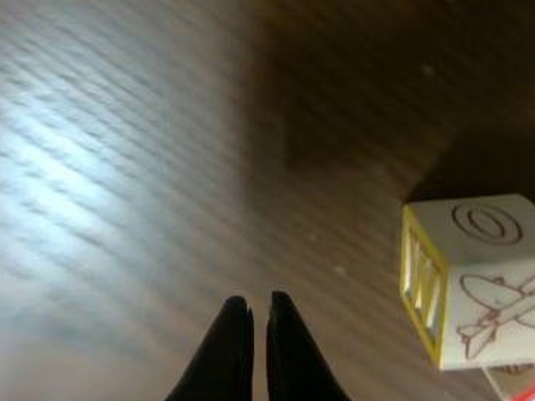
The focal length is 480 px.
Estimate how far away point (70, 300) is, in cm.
13.6
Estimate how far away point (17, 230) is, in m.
0.128
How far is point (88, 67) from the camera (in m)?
0.113
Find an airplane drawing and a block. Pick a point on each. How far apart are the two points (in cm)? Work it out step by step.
Airplane drawing: pixel (516, 303), depth: about 10.3 cm
Block: pixel (497, 266), depth: about 10.0 cm
Gap across the image: about 1.0 cm
Depth gap = 10.3 - 10.0 = 0.3 cm
Total distance = sqrt(gap across the image^2 + depth gap^2) = sqrt(1.0^2 + 0.3^2) = 1.0 cm
